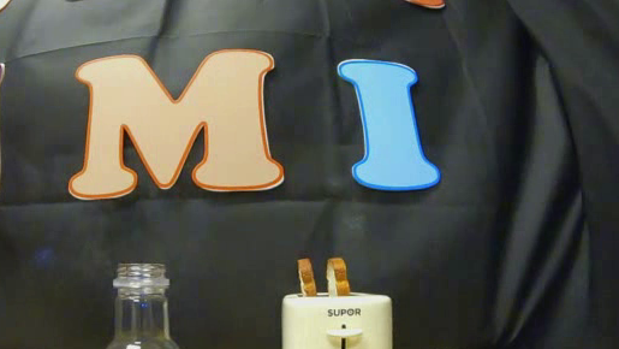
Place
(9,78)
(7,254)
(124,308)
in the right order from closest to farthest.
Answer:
(124,308)
(7,254)
(9,78)

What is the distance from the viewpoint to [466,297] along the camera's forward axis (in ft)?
2.044

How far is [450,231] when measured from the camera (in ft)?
2.123

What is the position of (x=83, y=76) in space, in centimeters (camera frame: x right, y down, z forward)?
(-42.3, -25.5, 65.3)

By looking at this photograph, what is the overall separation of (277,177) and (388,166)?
19.5 centimetres

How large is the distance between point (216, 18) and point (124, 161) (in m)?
0.390

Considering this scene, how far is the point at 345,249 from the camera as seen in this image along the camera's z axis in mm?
617

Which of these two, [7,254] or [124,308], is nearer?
[124,308]

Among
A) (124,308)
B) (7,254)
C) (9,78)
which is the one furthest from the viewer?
(9,78)

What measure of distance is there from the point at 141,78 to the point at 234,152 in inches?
9.90

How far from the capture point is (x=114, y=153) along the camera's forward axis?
0.611 m

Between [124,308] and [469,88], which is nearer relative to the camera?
[124,308]

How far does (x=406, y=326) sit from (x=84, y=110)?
0.739 m

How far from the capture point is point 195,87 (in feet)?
2.178

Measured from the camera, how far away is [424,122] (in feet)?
2.300

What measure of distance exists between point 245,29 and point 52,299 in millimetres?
692

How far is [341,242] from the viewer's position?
61.9 centimetres

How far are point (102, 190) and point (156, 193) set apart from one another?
0.100 metres

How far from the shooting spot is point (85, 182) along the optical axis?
0.591 m

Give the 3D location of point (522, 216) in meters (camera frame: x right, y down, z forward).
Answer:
(0.417, 0.058, 0.667)

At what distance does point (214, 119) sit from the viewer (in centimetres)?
64.8

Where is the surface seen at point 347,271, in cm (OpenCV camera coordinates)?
(6.6, 17.6, 60.8)
